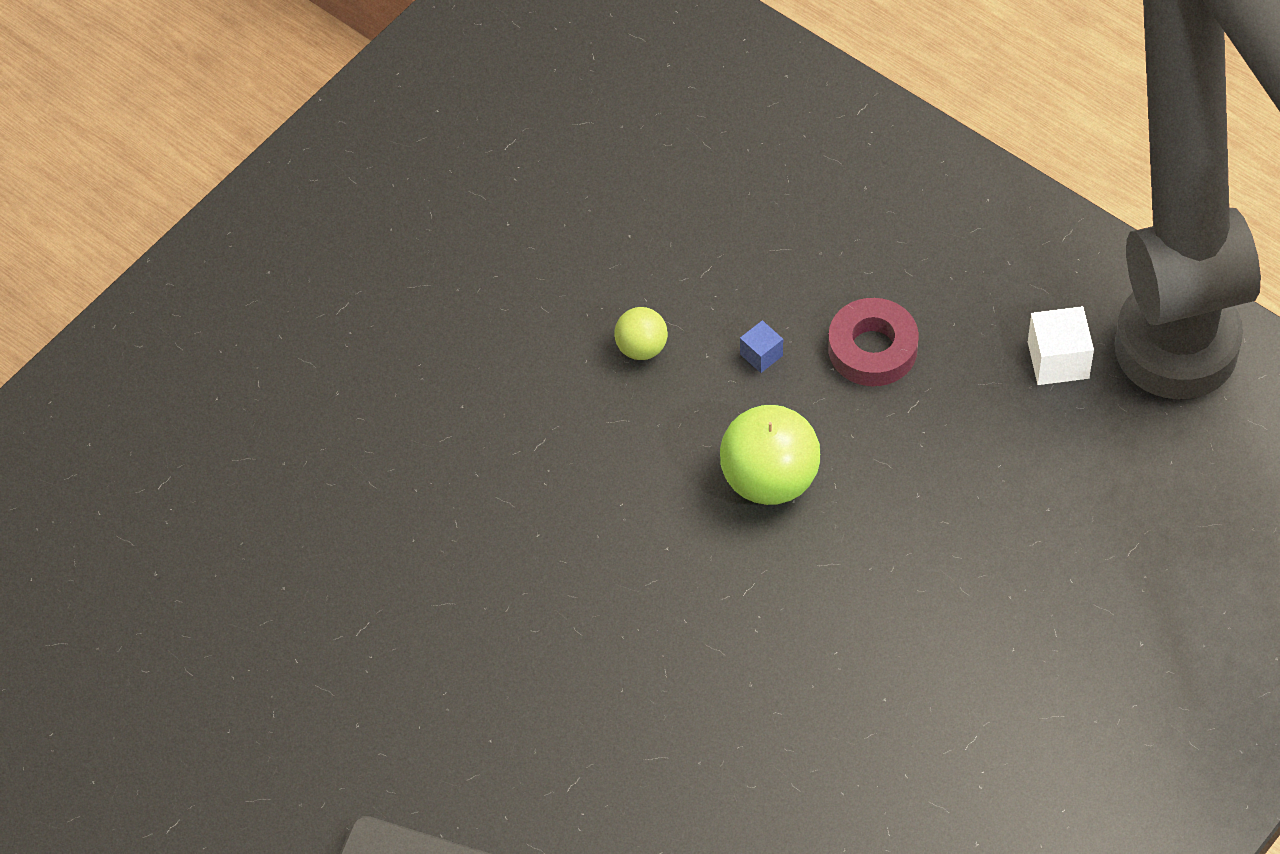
> depth check: the ball at column 640, row 333 beyond the spot at column 314, row 23? Return JSON.
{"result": false}
> Along the viewing direction, how far away is the spot at column 1125, row 365? In m, please. Return JSON.
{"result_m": 2.40}
> What distance is there between the ball at column 640, row 333 and the cube at column 1060, row 345? In m, please. Return JSON.
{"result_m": 0.31}
